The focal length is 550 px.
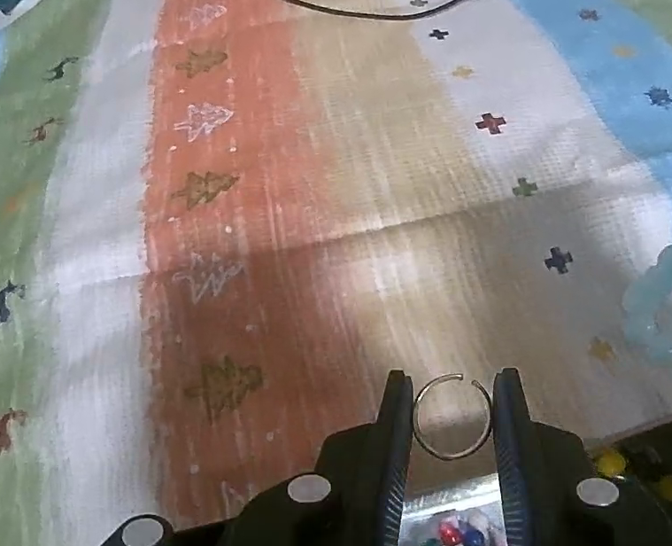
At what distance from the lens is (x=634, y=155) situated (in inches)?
12.32

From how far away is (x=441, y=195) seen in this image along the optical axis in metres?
0.314

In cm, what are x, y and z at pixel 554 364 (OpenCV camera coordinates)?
(10.8, 4.7, 25.4)

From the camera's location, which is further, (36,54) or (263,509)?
(36,54)

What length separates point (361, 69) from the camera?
0.381 meters

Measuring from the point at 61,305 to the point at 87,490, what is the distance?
0.110 metres

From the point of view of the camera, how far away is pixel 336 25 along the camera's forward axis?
1.358 feet

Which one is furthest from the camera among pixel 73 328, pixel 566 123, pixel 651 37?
pixel 651 37

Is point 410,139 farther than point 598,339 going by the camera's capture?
Yes

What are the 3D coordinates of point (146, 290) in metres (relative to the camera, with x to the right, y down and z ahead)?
(-0.108, 0.010, 0.294)

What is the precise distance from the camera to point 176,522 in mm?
225

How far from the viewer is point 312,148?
343 millimetres

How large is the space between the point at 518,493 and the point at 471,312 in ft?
0.664

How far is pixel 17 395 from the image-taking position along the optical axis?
26.8 cm

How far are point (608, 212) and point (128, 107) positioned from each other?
0.345 m

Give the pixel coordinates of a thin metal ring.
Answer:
[453, 417]

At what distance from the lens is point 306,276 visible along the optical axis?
29.3 cm

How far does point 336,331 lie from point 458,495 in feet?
0.331
